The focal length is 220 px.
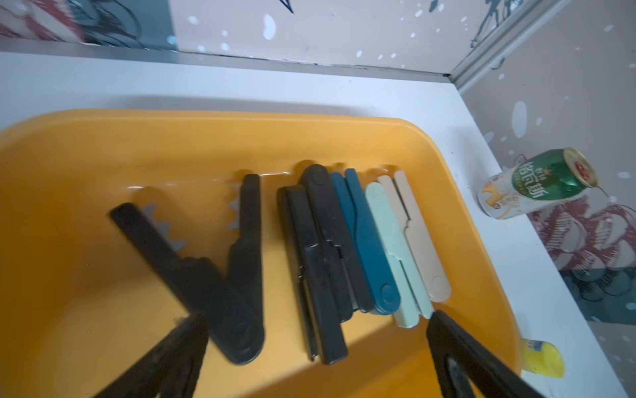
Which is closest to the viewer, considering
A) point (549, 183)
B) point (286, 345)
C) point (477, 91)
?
point (286, 345)

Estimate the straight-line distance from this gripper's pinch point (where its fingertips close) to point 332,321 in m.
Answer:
0.092

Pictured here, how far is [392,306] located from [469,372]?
0.473ft

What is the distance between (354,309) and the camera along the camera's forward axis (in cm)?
19.8

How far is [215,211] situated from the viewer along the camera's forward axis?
20.4 cm

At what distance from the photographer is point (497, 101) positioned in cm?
47.4

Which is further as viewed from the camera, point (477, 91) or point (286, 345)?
point (477, 91)

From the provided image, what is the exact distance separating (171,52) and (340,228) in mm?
286

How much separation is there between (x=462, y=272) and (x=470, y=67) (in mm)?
462

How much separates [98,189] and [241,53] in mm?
237

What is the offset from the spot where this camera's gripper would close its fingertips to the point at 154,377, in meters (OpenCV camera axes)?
(-0.048, 0.000, -0.030)

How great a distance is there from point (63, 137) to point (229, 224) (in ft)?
0.380

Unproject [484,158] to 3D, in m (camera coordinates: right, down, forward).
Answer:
(0.317, -0.064, 0.420)

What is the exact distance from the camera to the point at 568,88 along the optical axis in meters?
0.379

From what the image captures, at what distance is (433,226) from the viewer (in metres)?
0.261

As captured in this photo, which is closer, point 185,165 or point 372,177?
point 185,165

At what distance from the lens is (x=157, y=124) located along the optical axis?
150mm

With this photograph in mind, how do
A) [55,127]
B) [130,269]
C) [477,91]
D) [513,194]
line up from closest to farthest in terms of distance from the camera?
[55,127] < [130,269] < [513,194] < [477,91]

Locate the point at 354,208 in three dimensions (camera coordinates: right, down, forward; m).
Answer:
(0.040, 0.014, 0.235)

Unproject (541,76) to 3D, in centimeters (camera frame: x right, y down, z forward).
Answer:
(41.3, -20.2, 40.8)

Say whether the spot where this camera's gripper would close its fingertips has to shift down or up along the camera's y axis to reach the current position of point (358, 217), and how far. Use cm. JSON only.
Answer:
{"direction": "up", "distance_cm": 2.8}

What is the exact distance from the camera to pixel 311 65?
0.362m

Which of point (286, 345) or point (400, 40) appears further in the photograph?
point (400, 40)

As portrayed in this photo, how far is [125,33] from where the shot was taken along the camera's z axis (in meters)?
0.247

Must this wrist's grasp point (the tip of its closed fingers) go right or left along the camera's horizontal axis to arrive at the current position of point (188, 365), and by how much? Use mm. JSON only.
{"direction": "left", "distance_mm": 48}

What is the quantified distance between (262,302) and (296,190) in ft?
0.302

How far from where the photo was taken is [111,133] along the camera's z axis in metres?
0.144
